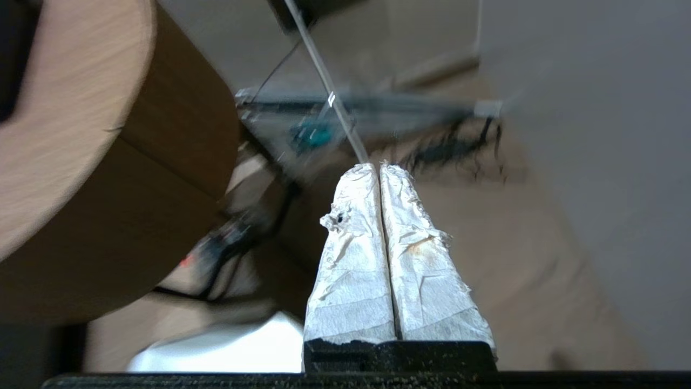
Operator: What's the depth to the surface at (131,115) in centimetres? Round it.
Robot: I'd estimate 29 centimetres.
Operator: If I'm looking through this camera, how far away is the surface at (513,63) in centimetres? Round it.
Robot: Somewhere near 63 centimetres.
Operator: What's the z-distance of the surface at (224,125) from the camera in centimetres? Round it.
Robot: Its depth is about 41 centimetres.
